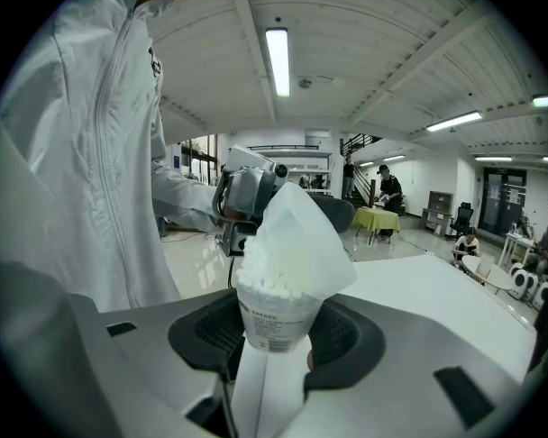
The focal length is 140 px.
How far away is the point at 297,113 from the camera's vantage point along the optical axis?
3094 millimetres

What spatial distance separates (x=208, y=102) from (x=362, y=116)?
3.610 meters

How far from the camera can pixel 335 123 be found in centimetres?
315.9

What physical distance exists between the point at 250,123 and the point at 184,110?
1773 millimetres

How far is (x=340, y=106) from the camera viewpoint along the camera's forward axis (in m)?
2.559

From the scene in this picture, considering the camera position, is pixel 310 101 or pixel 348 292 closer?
pixel 348 292

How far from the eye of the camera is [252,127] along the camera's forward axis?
3460 mm

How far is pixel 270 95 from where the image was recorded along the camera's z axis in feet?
6.906

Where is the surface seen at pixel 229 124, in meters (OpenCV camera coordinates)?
(-1.305, -2.754, 3.458)

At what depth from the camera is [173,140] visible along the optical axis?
3.592 m

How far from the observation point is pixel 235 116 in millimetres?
3243

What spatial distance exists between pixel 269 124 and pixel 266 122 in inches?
5.11

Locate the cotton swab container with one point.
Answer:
(278, 318)

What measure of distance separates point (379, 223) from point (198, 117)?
520.7 cm

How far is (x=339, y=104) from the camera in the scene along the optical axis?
2449mm

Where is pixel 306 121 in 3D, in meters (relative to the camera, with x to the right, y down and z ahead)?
(0.893, -2.700, 3.259)

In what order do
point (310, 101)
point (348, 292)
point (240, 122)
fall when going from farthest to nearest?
1. point (240, 122)
2. point (310, 101)
3. point (348, 292)
